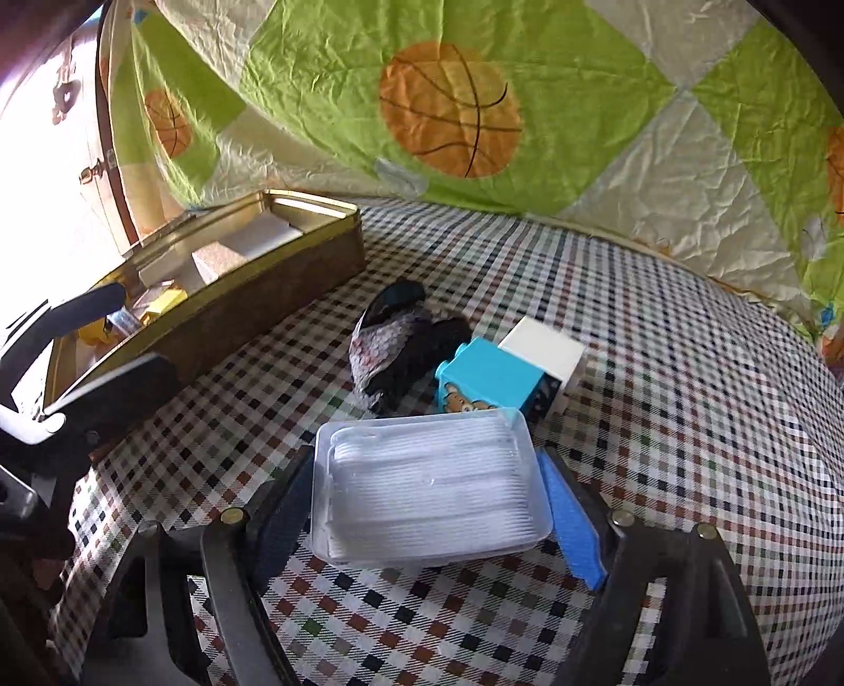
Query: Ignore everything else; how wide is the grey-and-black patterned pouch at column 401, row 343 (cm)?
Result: About 5.9cm across.
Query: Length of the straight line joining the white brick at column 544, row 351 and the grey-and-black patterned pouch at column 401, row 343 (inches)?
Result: 2.7in
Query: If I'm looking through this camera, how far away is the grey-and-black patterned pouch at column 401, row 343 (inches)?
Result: Roughly 6.1in.
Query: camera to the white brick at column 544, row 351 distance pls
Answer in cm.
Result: Roughly 14.9cm from the viewpoint.
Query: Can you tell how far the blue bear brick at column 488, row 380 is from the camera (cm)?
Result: Maybe 13.6cm.
